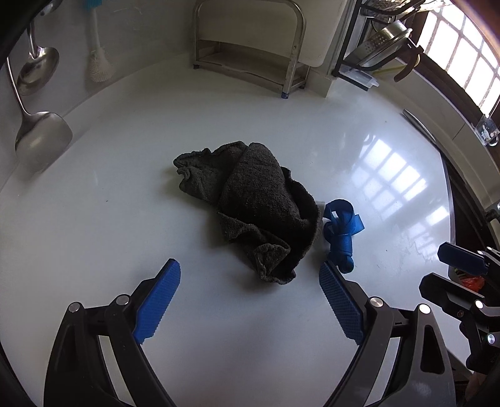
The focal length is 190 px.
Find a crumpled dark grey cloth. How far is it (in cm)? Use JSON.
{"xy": [253, 203], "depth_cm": 13.9}
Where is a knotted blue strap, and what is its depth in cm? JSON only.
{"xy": [340, 231], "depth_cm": 13.8}
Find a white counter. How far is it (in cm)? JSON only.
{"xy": [125, 188], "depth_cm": 16.2}
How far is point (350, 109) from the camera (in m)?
0.289
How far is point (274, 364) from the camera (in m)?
0.106
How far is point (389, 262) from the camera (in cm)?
15.3
